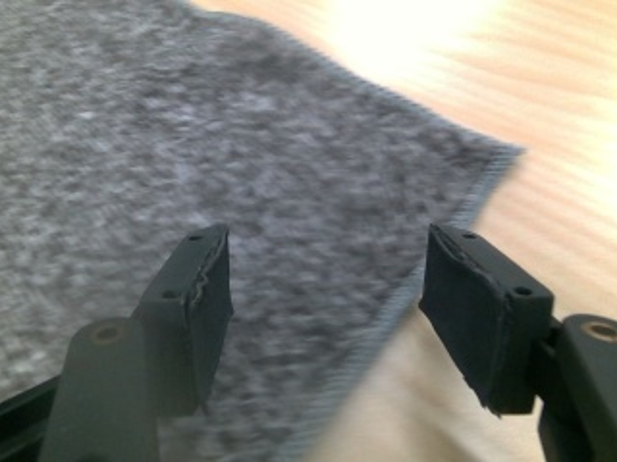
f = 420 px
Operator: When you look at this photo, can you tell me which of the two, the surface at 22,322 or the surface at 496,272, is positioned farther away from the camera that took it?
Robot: The surface at 22,322 is further away.
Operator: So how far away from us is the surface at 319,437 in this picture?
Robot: That's 10.1 cm.
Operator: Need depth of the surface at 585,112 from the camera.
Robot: About 15.5 cm from the camera.
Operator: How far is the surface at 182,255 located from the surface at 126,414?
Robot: About 3.9 cm.
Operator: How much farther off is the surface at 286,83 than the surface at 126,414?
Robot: About 12.0 cm further away.
